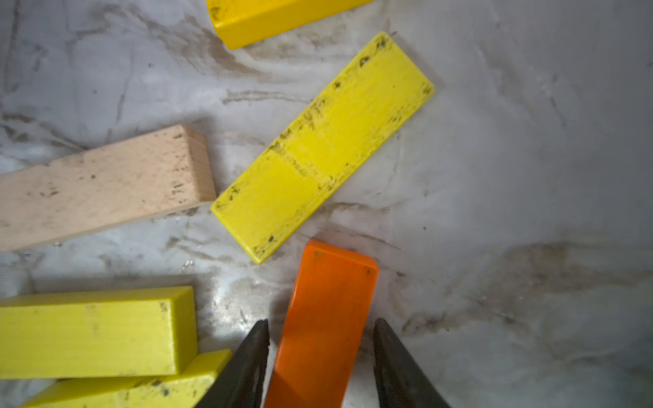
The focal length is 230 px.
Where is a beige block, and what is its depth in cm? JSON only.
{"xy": [106, 184], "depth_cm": 9.0}
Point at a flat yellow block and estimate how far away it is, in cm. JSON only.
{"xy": [321, 148], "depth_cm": 8.4}
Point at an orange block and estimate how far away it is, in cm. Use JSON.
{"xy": [332, 283], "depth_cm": 8.4}
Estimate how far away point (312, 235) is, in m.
0.10
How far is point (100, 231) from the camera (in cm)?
10.5
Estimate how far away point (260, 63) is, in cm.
9.9
